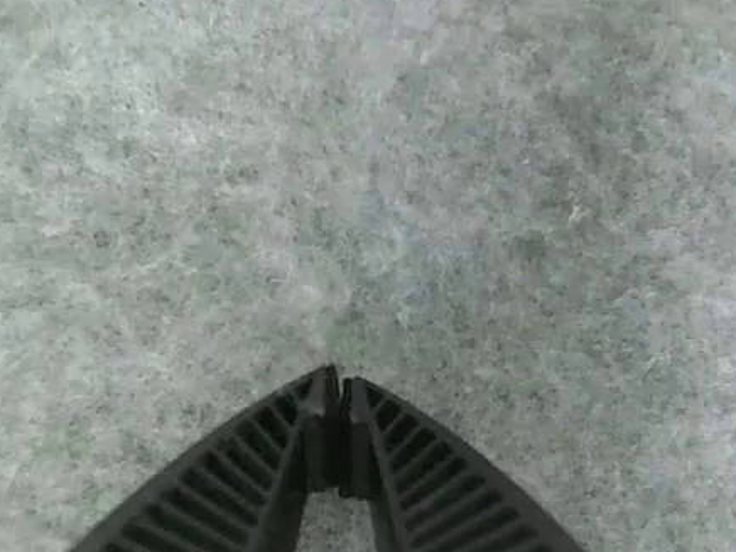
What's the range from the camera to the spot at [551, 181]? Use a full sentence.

The distance from the camera to the spot at [551, 181] comes out to 13.8 centimeters.

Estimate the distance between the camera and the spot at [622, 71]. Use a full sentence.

From where the picture was taken, the spot at [622, 71] is about 14.1 centimeters away.

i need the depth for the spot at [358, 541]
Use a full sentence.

The depth of the spot at [358, 541] is 12.8 centimeters.

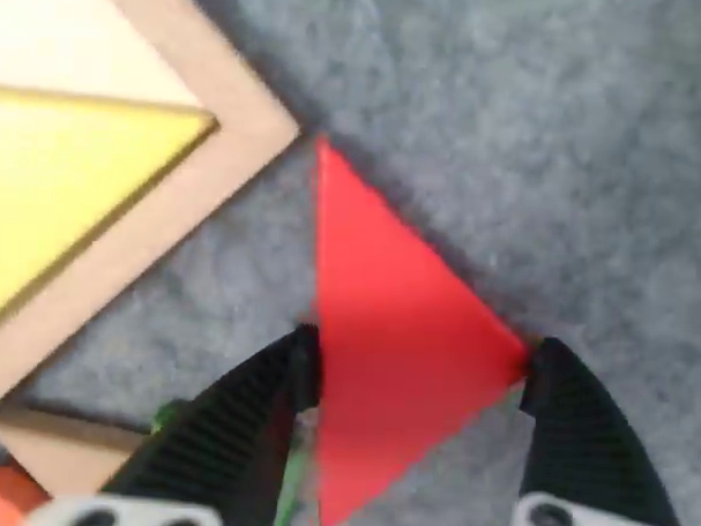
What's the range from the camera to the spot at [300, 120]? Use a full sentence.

The distance from the camera to the spot at [300, 120] comes out to 10.1 centimeters.

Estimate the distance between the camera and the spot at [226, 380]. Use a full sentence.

From where the picture was taken, the spot at [226, 380] is about 10.4 centimeters away.

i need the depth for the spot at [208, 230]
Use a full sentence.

The depth of the spot at [208, 230] is 11.0 centimeters.

